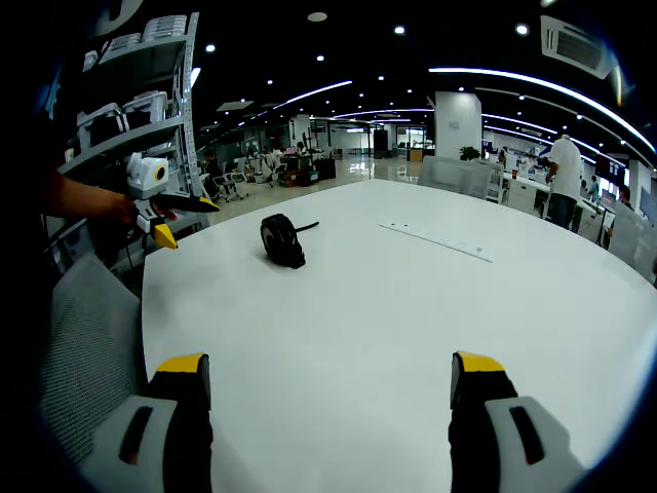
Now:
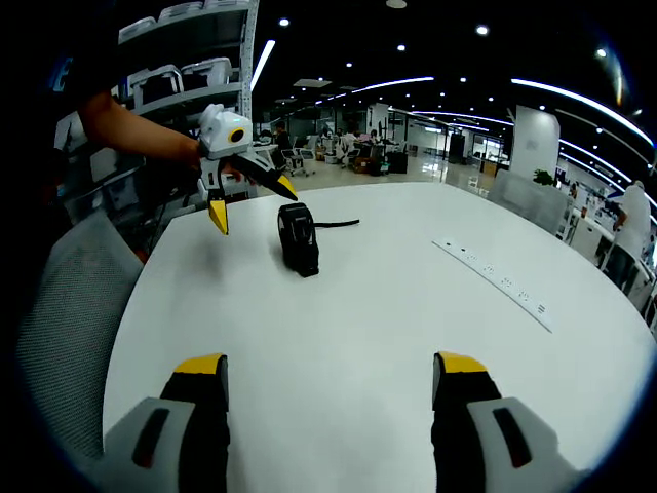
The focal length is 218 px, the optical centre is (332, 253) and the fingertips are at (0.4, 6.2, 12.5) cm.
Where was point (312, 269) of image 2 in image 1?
[301, 261]
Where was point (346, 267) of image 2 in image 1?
[323, 256]
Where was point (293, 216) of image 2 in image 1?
[278, 223]
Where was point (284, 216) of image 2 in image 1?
[270, 225]
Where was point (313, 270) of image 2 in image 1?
[302, 262]
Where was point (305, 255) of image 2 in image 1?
[292, 252]
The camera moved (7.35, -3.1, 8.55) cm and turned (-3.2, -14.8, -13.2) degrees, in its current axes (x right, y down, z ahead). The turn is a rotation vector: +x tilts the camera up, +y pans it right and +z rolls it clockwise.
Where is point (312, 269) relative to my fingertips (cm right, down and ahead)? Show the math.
In image 1: (301, 261)
Lens distortion: small
Corrected for the turn = (301, 261) rotated by (3.2, 14.8, 13.2) degrees = (358, 248)
Disparity in x = 358 - 312 = 46 px
Pixels from centre = 358 - 332 = 26 px
Depth = (focal length * move right - pixels from centre * move ahead) / disparity = (218 * 7.35 - 26 * 8.55) / 46 = (1602.3 - 222.3) / 46 = 1380 / 46 = 30.0 cm
Right of the camera = (x - centre x) * depth / focal length = (312 - 332) * 30.0 / 218 = -2.8 cm
Down from the camera = (y - centre y) * depth / focal length = (269 - 253) * 30.0 / 218 = 2.2 cm
Offset = (right, down, depth) - fingertips = (-2.8, 2.2, 30.0) - (0.4, 6.2, 12.5) = (-3.2, -4.0, 17.5) cm
Between the fingers? no
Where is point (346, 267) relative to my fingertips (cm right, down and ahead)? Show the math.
In image 1: (323, 256)
Lens distortion: small
Corrected for the turn = (323, 256) rotated by (3.2, 14.8, 13.2) degrees = (381, 248)
Disparity in x = 381 - 346 = 35 px
Pixels from centre = 381 - 332 = 49 px
Depth = (focal length * move right - pixels from centre * move ahead) / disparity = (218 * 7.35 - 49 * 8.55) / 35 = (1602.3 - 418.95) / 35 = 1183.35 / 35 = 33.8 cm
Right of the camera = (x - centre x) * depth / focal length = (346 - 332) * 33.8 / 218 = 2.2 cm
Down from the camera = (y - centre y) * depth / focal length = (267 - 253) * 33.8 / 218 = 2.2 cm
Offset = (right, down, depth) - fingertips = (2.2, 2.2, 33.8) - (0.4, 6.2, 12.5) = (1.8, -4.0, 21.3) cm
Between the fingers? no
